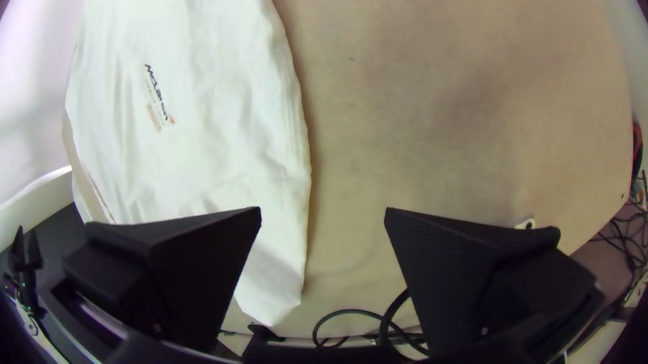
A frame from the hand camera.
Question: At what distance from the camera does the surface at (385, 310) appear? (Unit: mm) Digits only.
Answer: 211

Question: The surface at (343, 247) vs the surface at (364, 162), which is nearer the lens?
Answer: surface at (364, 162)

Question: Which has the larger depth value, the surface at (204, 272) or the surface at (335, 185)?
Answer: surface at (335, 185)

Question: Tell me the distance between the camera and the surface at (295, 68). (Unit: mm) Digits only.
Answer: 156

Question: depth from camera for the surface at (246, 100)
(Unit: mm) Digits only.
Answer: 173

